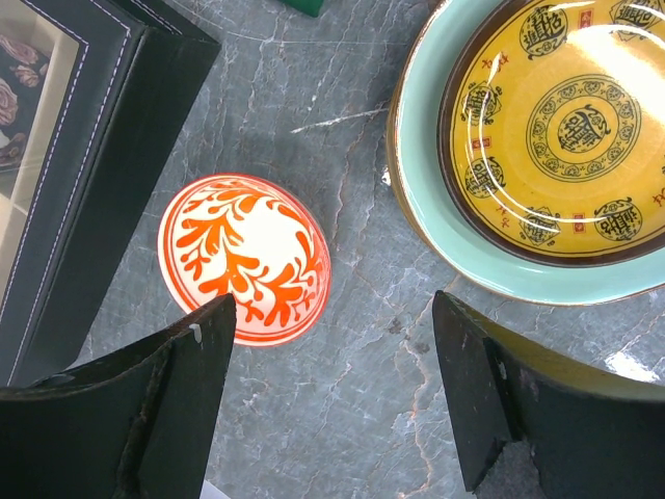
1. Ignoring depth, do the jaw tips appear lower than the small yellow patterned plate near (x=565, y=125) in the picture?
yes
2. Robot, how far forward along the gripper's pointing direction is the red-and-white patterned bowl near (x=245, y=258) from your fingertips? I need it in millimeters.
106 millimeters
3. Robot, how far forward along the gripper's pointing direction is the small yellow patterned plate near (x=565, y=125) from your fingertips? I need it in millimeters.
108 millimeters
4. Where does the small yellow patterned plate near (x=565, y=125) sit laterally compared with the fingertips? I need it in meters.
0.123 meters to the right
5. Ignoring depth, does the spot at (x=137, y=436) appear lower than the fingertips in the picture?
yes
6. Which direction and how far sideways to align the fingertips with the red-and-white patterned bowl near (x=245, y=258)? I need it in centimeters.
6.6 centimeters to the left
